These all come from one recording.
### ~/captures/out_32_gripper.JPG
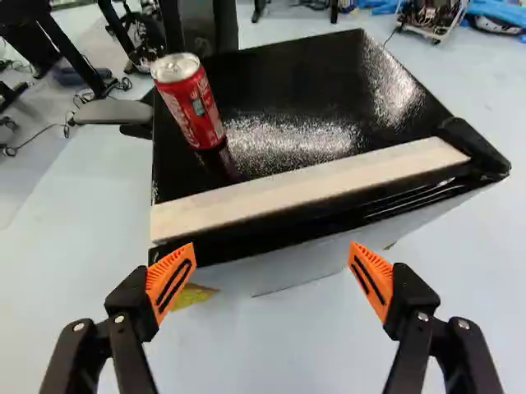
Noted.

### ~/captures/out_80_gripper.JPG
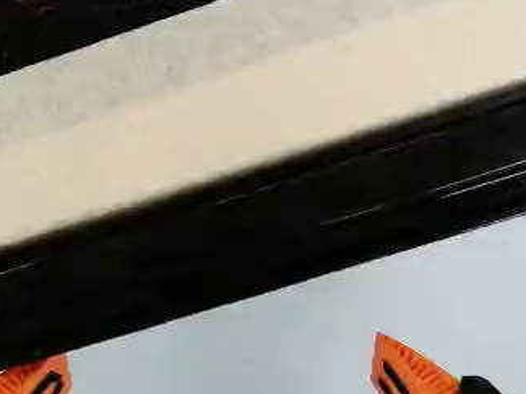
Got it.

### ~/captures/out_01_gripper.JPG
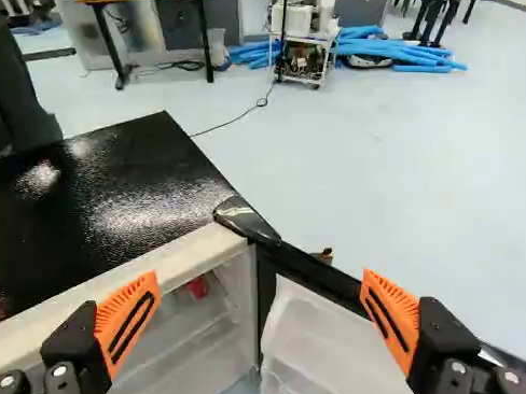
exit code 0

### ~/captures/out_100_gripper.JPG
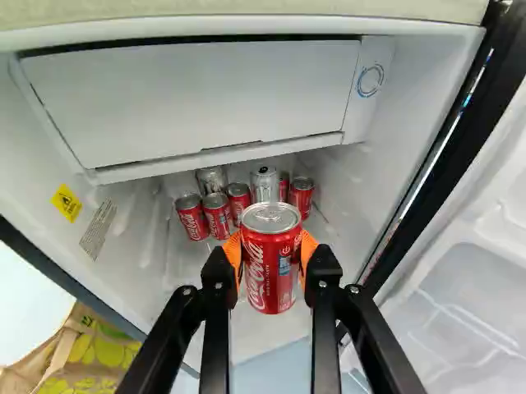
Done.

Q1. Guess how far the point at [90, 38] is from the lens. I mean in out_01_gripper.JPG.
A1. Somewhere near 110.4 inches.

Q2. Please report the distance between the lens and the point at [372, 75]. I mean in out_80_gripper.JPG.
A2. It's roughly 5.2 inches from the lens.

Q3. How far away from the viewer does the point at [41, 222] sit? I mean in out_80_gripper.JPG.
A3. It's roughly 4.7 inches from the lens.

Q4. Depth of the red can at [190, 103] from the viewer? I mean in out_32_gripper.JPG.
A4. Somewhere near 9.2 inches.

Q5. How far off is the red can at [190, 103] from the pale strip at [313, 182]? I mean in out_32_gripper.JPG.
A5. Straight line: 7.0 inches.

